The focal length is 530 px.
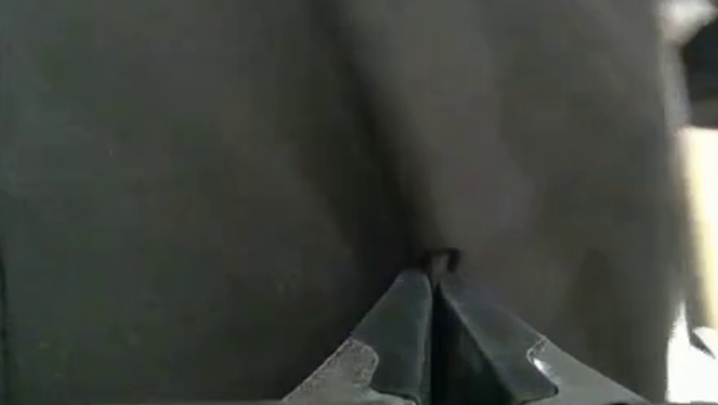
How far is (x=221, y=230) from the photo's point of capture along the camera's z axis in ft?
0.391

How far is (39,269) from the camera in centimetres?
10.7

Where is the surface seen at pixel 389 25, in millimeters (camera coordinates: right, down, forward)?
(7, -43, 128)

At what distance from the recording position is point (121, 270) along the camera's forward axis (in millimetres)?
112

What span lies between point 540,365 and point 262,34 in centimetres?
9.7

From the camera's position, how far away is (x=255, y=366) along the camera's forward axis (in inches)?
4.60

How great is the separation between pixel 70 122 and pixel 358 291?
0.236 feet

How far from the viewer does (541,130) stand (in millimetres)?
138

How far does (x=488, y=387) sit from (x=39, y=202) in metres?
0.094

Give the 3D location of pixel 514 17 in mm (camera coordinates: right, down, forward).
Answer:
(41, -48, 136)

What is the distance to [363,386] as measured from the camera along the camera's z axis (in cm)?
6.2

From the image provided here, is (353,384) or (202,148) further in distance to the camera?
(202,148)

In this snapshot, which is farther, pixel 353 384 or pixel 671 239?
pixel 671 239

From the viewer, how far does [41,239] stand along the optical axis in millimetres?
107

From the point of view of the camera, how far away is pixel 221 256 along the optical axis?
0.118 metres

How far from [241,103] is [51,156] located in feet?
0.133

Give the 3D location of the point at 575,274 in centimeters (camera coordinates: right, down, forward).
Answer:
(5.7, 1.9, 13.6)

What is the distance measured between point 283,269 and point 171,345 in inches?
1.12

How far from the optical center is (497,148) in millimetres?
134

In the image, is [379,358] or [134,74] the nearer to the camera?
[379,358]

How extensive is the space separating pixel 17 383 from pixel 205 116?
2.56 inches
